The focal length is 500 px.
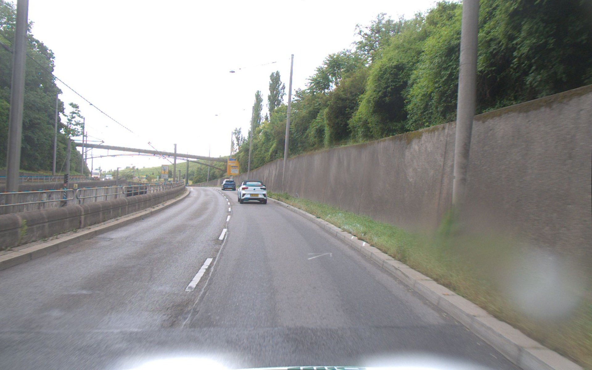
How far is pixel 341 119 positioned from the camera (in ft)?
94.5

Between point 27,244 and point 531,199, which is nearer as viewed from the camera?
point 531,199

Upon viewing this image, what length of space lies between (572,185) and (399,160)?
7.96m

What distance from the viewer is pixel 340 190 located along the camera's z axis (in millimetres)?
22156

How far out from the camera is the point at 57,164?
75656 millimetres

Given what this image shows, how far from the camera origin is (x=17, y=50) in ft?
35.4

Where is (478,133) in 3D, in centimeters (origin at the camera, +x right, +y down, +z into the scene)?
(333, -86, 930)

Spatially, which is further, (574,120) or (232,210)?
(232,210)

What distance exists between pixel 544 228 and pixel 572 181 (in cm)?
76

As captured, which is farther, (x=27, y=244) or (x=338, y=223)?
(x=338, y=223)

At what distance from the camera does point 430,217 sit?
36.9 feet

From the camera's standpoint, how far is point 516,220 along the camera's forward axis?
7.52 meters

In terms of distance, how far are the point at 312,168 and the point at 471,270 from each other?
2417 centimetres

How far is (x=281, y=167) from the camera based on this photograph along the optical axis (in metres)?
46.3

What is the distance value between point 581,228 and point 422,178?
6120mm

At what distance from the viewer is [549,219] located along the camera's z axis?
22.0 feet

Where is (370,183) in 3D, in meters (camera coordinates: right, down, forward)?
(2.42, 0.04, 17.39)

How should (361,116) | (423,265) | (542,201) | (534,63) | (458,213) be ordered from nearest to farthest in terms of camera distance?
(542,201), (423,265), (458,213), (534,63), (361,116)

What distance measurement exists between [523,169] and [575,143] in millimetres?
1246

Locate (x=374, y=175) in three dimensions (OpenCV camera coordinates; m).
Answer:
(2.50, -0.20, 17.00)

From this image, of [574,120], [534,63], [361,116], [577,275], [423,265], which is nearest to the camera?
[577,275]

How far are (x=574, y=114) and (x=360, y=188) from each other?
40.2 ft

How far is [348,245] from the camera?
1195cm
